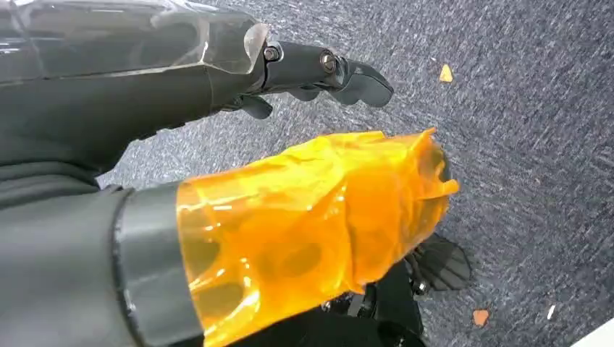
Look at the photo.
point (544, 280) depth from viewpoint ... 58.7 cm
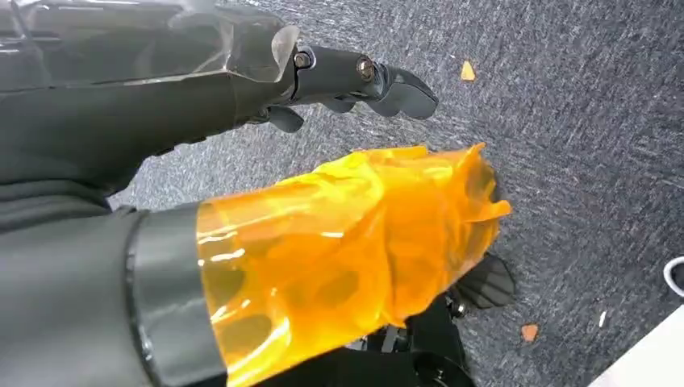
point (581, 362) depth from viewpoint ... 62.1 cm
